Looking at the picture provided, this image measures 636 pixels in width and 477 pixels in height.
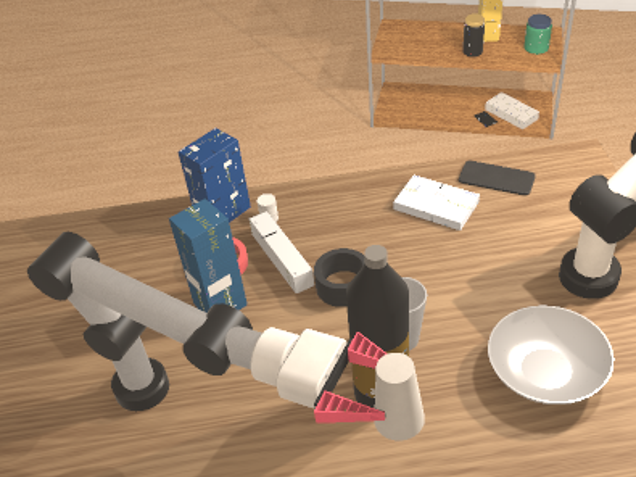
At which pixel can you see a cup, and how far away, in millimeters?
(398, 397), 936 millimeters

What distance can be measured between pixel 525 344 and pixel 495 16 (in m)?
1.738

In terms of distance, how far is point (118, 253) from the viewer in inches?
60.61

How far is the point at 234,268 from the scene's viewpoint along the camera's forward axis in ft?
4.402

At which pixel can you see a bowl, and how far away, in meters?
[551, 355], 1.274 meters

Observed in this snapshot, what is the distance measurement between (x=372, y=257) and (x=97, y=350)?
448 millimetres

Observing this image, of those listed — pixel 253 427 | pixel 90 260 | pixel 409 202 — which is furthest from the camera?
pixel 409 202

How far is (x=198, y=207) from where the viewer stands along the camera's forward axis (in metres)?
1.298

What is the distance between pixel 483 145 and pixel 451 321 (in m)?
1.603

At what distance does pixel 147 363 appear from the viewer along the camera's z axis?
124.4cm

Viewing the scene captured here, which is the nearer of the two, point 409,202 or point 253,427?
point 253,427

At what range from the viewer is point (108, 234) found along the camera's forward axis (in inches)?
62.28

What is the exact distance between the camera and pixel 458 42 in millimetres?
2809

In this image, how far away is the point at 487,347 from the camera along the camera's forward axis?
4.272 feet

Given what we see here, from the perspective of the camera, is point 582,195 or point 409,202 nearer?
point 582,195

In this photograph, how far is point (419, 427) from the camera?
98.9 cm

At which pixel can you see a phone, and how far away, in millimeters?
(496,178), 1600 millimeters

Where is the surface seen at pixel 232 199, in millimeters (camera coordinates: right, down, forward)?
(-165, -76, 1554)

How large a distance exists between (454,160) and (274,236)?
17.40 inches

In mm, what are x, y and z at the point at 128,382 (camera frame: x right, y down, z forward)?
(-297, 225, 1243)
